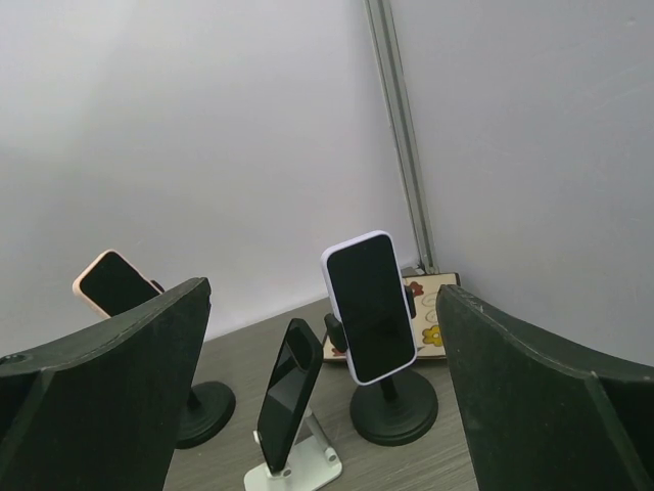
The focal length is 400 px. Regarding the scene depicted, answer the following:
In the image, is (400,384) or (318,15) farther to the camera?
(318,15)

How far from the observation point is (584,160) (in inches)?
13.56

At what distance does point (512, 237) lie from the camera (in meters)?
0.50

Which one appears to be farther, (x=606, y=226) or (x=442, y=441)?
(x=442, y=441)

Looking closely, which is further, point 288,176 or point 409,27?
point 288,176

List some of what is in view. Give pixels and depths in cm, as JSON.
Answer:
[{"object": "black round-based stand", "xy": [392, 408], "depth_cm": 48.6}, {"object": "black phone", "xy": [289, 393], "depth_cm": 40.2}, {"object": "pink-cased phone", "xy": [110, 281], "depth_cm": 47.1}, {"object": "lavender-cased phone", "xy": [371, 307], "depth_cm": 38.5}, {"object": "white stand", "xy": [296, 473], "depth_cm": 46.0}]

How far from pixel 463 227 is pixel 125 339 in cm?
60.0

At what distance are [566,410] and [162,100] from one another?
2.287ft

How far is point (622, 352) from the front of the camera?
1.211 feet

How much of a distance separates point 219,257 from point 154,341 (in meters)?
0.67

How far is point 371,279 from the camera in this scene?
380 mm

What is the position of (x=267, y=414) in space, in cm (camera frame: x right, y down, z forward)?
(-6.7, 18.6, 43.8)

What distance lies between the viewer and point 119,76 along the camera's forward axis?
612 millimetres

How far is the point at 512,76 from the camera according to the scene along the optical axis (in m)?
0.40

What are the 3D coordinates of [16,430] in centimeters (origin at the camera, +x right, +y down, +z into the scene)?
(-4.7, 2.8, 6.0)

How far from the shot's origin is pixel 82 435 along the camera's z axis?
0.246 ft

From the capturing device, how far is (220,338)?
0.76 m

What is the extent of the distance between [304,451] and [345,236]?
1.368 ft
